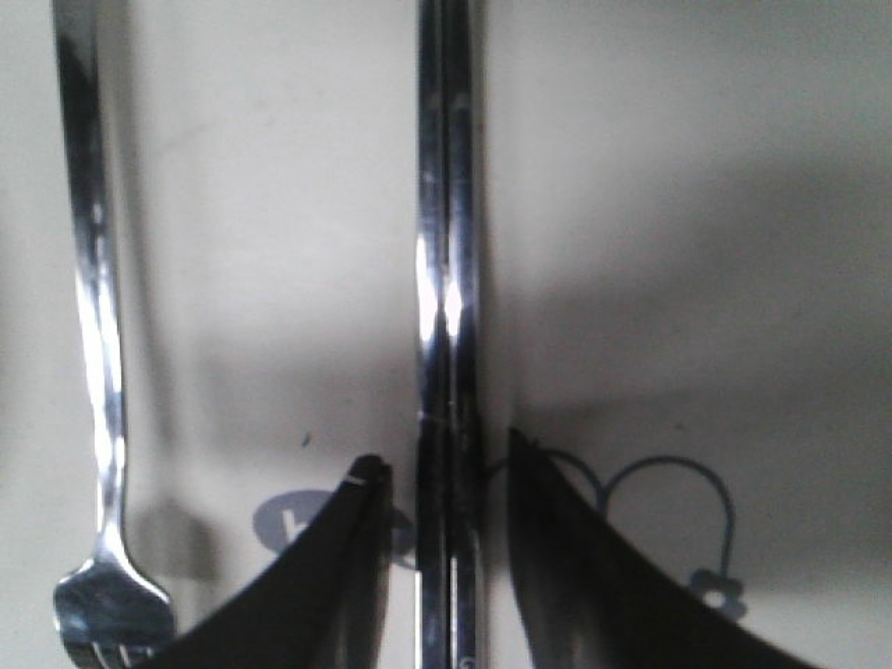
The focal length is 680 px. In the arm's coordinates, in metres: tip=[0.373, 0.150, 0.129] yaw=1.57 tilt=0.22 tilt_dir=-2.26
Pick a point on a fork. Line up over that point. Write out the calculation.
Fork: at (113, 613)
Where the gripper would land: (466, 483)
Gap right in the image ≈ -0.064 m
Gap up in the image ≈ -0.022 m
Image right, in the arm's axes = (cos(yaw), sin(yaw)) = (cos(1.57), sin(1.57)) = (0.001, 1.000)
Image up, in the arm's axes = (-sin(yaw), cos(yaw)) = (-1.000, 0.001)
Move = gap right × image right + gap up × image up = -0.064 × (0.001, 1.000) + (-0.022) × (-1.000, 0.001) = (0.022, -0.064) m
New position = tip + move = (0.373, 0.150) + (0.022, -0.064) = (0.395, 0.086) m
Length of the move = √(0.022² + (-0.064)²) = 0.068 m
Already lined up (within 0.02 m)? 0.068 ≥ 0.02, so no
